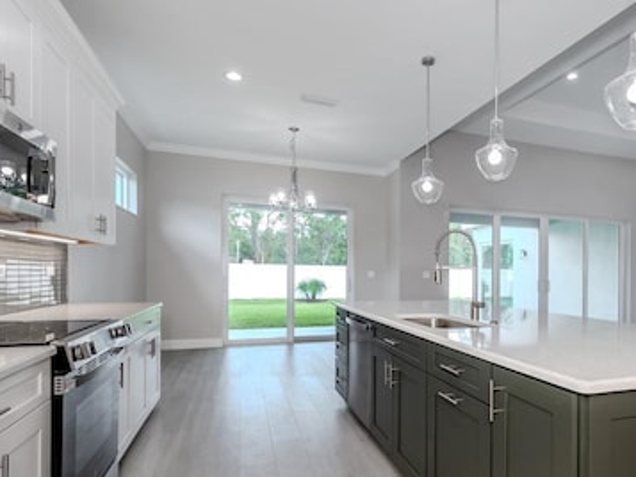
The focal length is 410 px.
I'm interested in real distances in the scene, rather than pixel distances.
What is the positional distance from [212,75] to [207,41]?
601mm

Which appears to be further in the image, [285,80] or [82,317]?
[285,80]

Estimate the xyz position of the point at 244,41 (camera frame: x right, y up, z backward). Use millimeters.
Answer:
(-561, 1513, -3591)

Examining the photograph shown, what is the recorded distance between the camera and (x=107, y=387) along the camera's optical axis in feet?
6.44

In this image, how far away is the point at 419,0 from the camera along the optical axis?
301 centimetres

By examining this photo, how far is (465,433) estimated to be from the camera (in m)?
1.48

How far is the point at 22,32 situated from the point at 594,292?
28.7 feet

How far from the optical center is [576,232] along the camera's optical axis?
286 inches

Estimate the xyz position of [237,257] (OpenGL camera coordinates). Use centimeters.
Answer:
(-125, -37, -665)

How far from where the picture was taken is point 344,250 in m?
7.08

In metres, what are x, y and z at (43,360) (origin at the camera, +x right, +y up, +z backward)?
(-0.95, -0.44, -1.42)

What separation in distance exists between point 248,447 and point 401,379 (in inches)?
48.5

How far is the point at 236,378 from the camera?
175 inches

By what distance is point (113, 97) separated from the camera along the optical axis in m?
3.21

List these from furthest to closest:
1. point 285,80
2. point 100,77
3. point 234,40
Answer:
1. point 285,80
2. point 234,40
3. point 100,77

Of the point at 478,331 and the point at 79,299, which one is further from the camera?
the point at 79,299

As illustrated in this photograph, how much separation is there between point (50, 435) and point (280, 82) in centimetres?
365

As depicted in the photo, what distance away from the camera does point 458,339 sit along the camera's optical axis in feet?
5.38

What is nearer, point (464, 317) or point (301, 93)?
point (464, 317)

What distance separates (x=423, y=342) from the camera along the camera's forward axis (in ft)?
6.19

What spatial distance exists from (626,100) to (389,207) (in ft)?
17.1

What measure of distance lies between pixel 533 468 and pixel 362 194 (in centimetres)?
623

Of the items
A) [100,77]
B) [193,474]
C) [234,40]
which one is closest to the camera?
[193,474]
